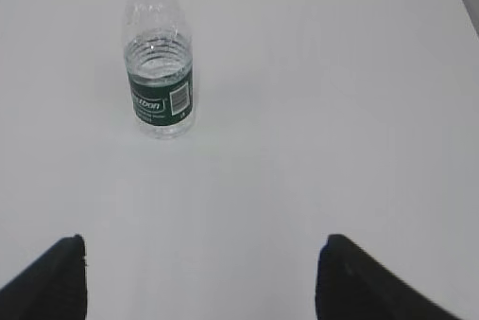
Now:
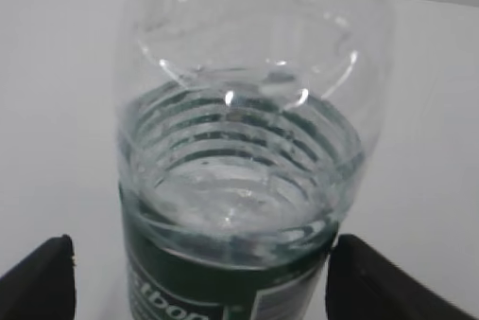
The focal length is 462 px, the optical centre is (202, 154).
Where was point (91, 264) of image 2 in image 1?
[114, 108]
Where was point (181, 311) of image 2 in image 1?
[151, 104]
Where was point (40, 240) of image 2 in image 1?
[91, 103]
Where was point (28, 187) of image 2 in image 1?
[77, 84]
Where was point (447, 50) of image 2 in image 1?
out of view
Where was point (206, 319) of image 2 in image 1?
[159, 105]
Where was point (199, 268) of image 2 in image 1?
[153, 88]
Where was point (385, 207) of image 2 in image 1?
[233, 67]
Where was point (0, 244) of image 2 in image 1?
[76, 107]
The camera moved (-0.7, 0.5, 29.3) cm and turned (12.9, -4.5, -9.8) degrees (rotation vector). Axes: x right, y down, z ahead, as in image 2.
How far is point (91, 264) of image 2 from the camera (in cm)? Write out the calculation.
In image 1: (114, 108)
Lens distortion: small
Corrected for the turn = (114, 108) rotated by (-12.9, 4.5, 9.8) degrees = (151, 201)
Parallax in y = 201 − 264 = -63 px
Pixels from centre = 201 − 154 = 47 px
Depth = (focal length × move down − pixels from centre × move ahead) / parallax = (462 × 0.5 − 47 × 29.3) / (-63) = (231 − 1377.1) / (-63) = -1146.1 / (-63) = 18.2 cm
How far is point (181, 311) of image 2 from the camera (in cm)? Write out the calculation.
In image 1: (151, 104)
Lens distortion: small
Corrected for the turn = (151, 104) rotated by (-12.9, 4.5, 9.8) degrees = (188, 203)
Parallax in y = 203 − 311 = -108 px
Pixels from centre = 203 − 154 = 49 px
Depth = (focal length × move down − pixels from centre × move ahead) / parallax = (462 × 0.5 − 49 × 29.3) / (-108) = (231 − 1435.7) / (-108) = -1204.7 / (-108) = 11.2 cm
